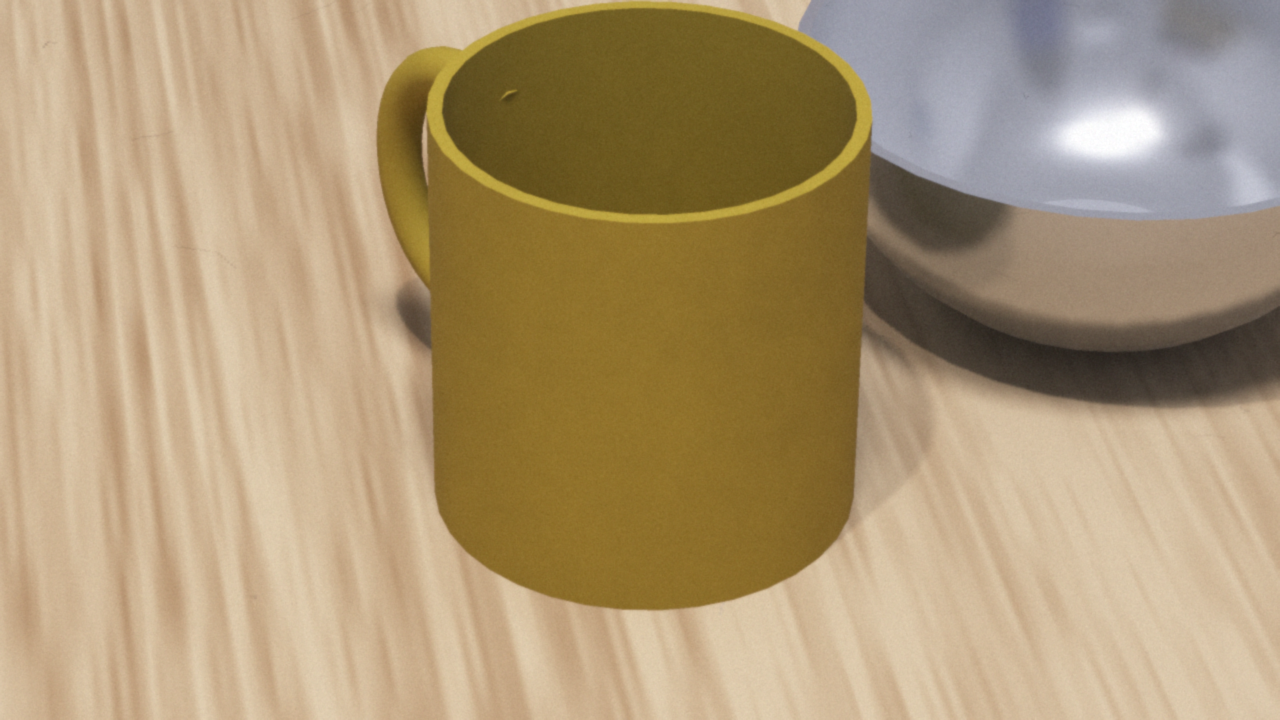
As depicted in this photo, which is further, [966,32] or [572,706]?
[966,32]

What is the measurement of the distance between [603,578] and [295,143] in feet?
0.648

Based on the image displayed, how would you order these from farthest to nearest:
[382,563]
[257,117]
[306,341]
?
[257,117], [306,341], [382,563]

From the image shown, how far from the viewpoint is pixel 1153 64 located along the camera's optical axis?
3.068 ft

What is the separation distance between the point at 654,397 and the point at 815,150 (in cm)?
7.6

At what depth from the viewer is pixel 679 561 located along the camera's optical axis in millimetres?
792

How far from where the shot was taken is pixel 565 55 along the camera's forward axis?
82.1 cm

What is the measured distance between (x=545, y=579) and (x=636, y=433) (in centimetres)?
4.3

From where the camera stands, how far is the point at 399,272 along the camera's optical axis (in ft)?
2.963

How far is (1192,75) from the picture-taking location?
3.058ft

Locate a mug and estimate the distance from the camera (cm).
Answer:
(637,333), 76.2 cm

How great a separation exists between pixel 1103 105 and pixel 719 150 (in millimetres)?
139

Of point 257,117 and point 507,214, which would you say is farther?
point 257,117

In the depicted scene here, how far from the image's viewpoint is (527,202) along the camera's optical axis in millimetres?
754

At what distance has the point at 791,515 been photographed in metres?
0.799

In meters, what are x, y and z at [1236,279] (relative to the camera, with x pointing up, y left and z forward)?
(0.017, -0.125, 0.833)

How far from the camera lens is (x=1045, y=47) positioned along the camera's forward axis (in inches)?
36.88

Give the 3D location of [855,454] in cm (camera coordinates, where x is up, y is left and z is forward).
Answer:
(-2.0, -4.5, 82.4)
